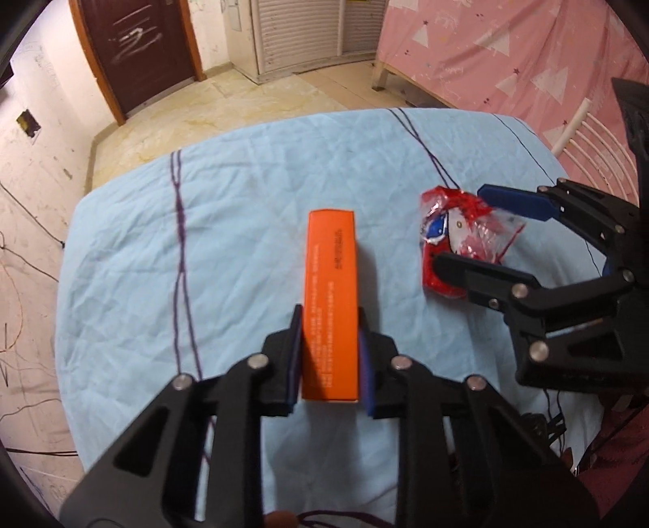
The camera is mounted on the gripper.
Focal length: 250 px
the spot at (189,252) observed depth	5.5 in.
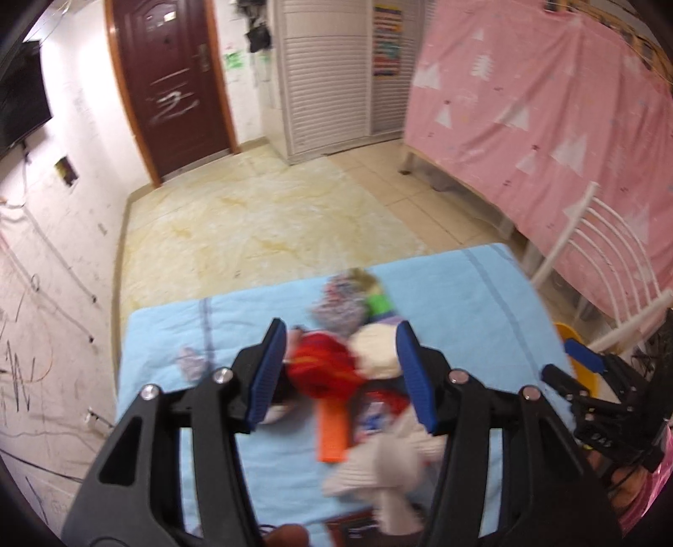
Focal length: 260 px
the spot at (491,270) observed depth	12.9 in.
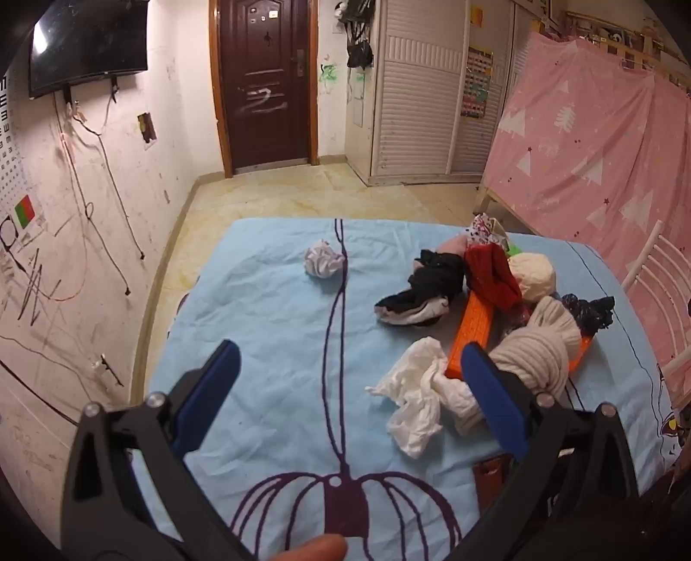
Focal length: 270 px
the spot at (334,438) observed depth	5.6 in.
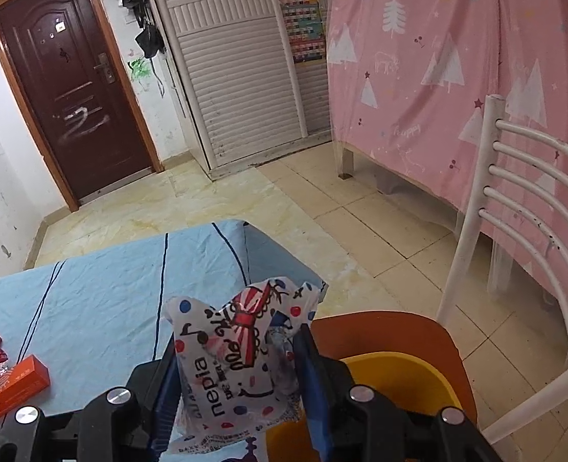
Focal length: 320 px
the spot at (264,20) observed depth	67.9 in.
